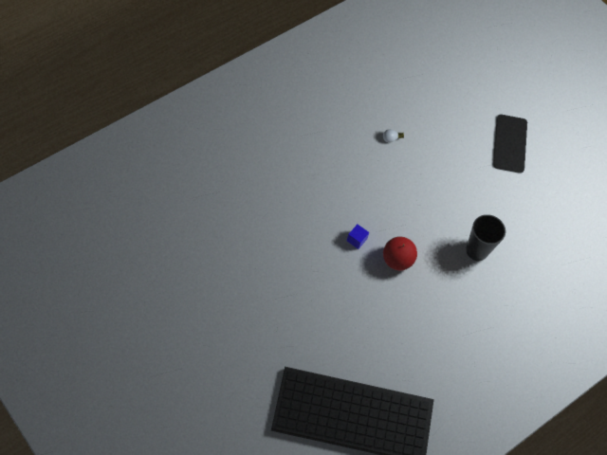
| estimated depth of the keyboard at (352,414) | 1.94 meters |
| depth to the cup at (487,234) | 2.13 meters |
| camera-to-phone at (510,143) distance | 2.27 meters |
| camera-to-spot at pixel (206,209) distance | 2.13 meters |
| larger camera distance the spot at pixel (297,113) or the spot at pixel (358,418) | The spot at pixel (297,113) |
| camera depth of the cube at (358,236) | 2.10 meters |
